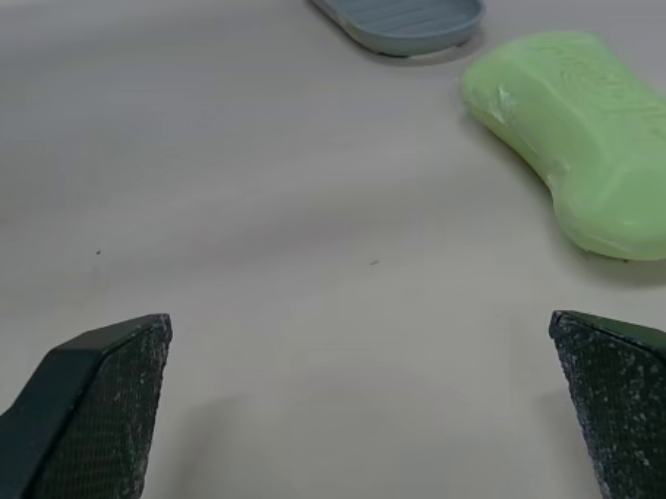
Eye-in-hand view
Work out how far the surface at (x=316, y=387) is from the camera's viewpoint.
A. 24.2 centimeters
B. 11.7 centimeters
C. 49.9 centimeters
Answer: B
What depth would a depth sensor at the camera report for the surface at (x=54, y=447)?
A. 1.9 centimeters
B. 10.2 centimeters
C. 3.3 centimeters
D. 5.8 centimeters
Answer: D
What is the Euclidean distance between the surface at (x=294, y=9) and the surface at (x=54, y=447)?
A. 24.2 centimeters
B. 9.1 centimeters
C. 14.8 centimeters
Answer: A
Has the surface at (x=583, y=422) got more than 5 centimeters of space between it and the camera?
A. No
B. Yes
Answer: B
